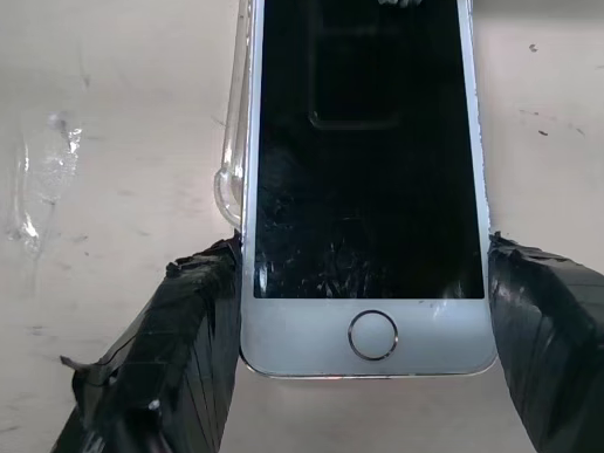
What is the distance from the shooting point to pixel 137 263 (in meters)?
0.111

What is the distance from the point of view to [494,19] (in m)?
0.122

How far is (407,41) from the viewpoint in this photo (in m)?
0.111

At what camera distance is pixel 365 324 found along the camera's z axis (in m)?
0.098

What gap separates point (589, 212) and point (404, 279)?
0.057 metres

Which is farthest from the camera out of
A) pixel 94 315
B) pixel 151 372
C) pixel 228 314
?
pixel 94 315

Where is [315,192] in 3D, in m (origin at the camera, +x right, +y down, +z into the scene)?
(0.003, -0.008, 0.103)

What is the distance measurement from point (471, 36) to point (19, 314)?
0.422 feet

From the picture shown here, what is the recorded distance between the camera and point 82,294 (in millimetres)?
110

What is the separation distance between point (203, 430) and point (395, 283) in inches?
1.92

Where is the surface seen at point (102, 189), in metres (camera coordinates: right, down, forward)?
(-0.049, -0.009, 0.114)

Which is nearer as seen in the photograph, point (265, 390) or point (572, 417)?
point (572, 417)

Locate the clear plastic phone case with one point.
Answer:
(232, 166)

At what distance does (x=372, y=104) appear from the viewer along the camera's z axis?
107 mm

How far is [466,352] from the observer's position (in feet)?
0.316

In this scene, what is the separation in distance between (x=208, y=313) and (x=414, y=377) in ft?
0.184

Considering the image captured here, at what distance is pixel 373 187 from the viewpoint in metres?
0.104

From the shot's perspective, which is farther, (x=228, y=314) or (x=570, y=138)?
(x=570, y=138)
